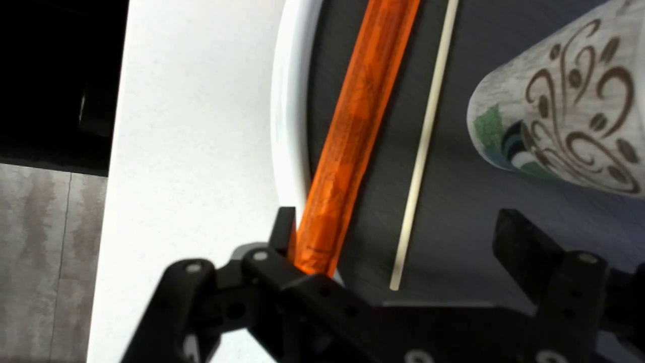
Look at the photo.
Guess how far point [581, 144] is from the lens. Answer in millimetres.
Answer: 129 millimetres.
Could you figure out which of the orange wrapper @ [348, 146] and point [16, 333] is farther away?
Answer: Point [16, 333].
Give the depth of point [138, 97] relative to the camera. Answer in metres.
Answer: 0.207 metres.
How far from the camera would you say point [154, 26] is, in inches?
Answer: 8.1 inches.
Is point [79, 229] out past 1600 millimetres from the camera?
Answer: No.
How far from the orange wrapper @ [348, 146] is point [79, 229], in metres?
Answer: 1.069 metres.
